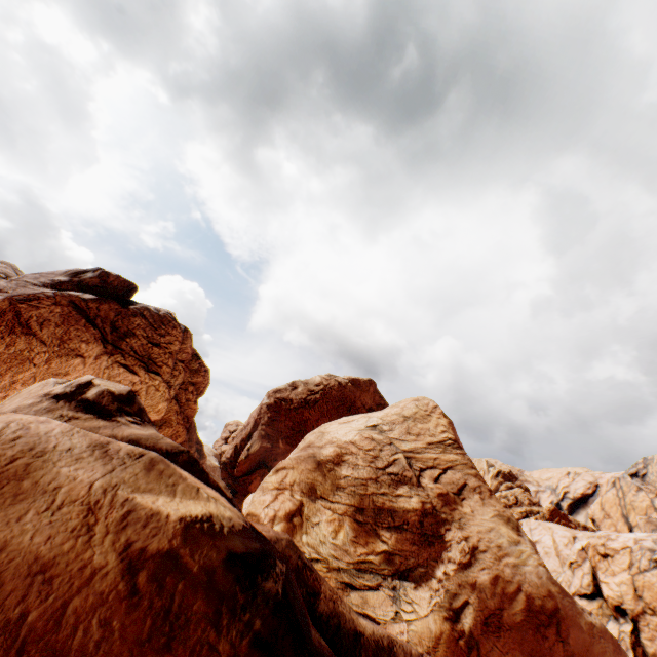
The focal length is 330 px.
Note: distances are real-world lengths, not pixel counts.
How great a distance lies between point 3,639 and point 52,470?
4.31ft

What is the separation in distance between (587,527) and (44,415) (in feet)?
319

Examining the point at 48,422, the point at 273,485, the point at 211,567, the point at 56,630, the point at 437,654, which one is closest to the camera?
the point at 56,630

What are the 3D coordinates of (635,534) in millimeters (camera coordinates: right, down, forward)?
(35361, 23672, 37781)

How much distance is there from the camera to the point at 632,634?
32094mm

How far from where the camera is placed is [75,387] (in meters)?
7.34

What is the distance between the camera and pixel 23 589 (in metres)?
2.36

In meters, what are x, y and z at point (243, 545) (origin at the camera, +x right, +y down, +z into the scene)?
(-0.83, 2.14, 3.23)

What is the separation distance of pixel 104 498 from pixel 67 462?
623 millimetres

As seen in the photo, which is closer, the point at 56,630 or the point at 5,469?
the point at 56,630

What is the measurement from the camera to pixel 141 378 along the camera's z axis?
85.4 ft

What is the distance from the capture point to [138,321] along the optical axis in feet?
91.8

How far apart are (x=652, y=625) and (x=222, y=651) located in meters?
50.6

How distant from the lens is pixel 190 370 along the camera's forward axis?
33.0 m

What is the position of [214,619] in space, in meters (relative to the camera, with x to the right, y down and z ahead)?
(-0.91, 2.30, 2.60)

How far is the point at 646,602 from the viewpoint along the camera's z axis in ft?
107

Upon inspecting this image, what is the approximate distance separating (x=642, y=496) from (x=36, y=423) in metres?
100

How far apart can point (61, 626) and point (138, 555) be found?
22.4 inches

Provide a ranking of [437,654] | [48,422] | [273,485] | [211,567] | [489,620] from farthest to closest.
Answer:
[273,485]
[489,620]
[437,654]
[48,422]
[211,567]

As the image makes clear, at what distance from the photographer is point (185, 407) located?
3266 centimetres

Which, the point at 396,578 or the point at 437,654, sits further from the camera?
the point at 396,578

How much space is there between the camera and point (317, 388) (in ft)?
185
